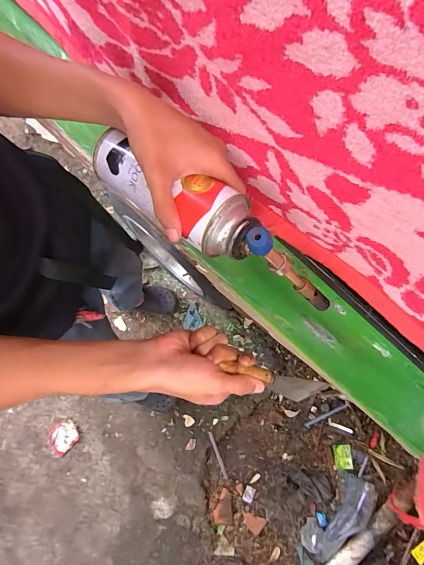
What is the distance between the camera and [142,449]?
121.7 centimetres

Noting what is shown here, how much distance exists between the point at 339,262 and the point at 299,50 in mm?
193

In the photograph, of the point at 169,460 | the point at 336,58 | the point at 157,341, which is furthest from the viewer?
the point at 169,460

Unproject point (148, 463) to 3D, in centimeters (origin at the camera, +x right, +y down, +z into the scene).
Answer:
(-21.7, 61.5, 120.7)

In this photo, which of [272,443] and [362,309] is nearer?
[362,309]

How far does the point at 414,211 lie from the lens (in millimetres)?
241

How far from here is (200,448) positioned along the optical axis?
121.8cm

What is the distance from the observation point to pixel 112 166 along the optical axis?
352mm

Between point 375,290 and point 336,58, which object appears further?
point 375,290

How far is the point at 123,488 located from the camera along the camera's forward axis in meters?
1.197

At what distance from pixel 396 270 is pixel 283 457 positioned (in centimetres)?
112.4

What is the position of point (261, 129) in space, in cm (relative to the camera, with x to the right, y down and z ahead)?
(4.1, -12.8, 29.7)

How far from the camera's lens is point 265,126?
290mm

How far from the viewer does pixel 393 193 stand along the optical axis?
0.794ft

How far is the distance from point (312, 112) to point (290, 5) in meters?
0.064

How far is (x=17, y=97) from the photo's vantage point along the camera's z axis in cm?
34.2

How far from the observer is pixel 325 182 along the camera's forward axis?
0.925 feet

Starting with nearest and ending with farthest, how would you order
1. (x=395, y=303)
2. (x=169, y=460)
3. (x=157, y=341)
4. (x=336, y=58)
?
(x=336, y=58) < (x=395, y=303) < (x=157, y=341) < (x=169, y=460)

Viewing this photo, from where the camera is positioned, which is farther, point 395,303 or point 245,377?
point 245,377

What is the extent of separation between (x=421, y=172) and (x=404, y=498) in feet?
4.167

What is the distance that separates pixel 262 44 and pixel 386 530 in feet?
4.492

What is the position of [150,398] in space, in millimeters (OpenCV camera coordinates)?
(-212, 396, 1212)

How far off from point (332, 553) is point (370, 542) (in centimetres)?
12.5
